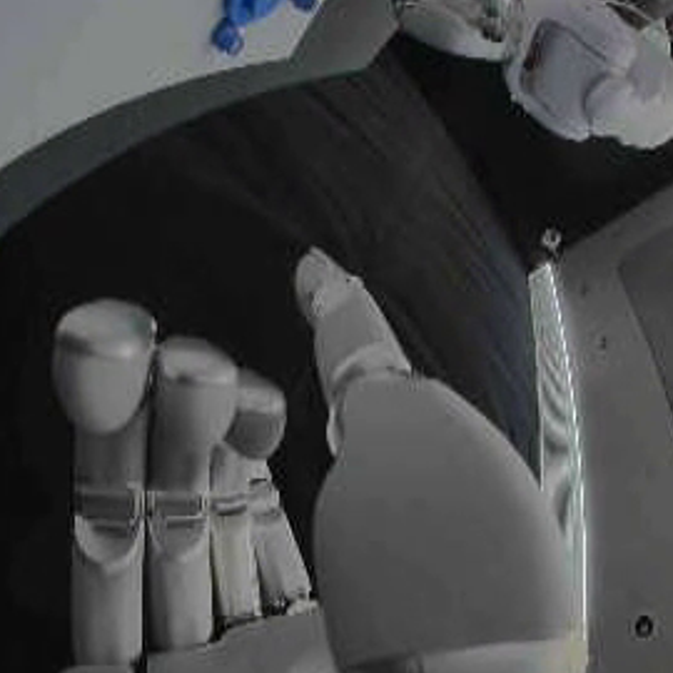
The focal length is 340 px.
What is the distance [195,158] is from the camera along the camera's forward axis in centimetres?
76.6

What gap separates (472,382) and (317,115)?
41.09 inches

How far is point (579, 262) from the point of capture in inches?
101.39

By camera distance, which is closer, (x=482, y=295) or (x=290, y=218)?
(x=290, y=218)

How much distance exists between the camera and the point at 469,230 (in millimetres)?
2056

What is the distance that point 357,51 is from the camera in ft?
1.880

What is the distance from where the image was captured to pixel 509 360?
172.7 cm

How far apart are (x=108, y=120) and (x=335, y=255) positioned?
80.5 centimetres

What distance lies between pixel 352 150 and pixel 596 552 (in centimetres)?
172.1

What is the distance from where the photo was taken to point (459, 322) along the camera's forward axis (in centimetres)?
141.9

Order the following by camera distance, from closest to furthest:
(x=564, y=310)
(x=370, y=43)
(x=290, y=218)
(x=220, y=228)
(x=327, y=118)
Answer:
(x=370, y=43), (x=220, y=228), (x=290, y=218), (x=327, y=118), (x=564, y=310)

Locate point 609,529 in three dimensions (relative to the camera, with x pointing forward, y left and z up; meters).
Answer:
(1.103, -1.232, -0.615)

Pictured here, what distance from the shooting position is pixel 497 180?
2.857m

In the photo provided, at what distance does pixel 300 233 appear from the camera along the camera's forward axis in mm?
924

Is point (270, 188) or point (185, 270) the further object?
point (270, 188)

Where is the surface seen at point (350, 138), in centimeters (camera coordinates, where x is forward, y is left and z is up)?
(137.5, -6.3, 67.9)

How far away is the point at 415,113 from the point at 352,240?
5.538ft

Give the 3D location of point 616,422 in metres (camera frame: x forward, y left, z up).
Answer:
(1.400, -1.482, -0.286)

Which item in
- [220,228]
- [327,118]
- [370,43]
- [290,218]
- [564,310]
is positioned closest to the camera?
[370,43]

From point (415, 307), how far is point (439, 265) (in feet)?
1.307

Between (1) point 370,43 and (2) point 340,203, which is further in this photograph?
(2) point 340,203

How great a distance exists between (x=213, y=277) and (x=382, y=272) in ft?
2.016

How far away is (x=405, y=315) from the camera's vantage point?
1124 mm
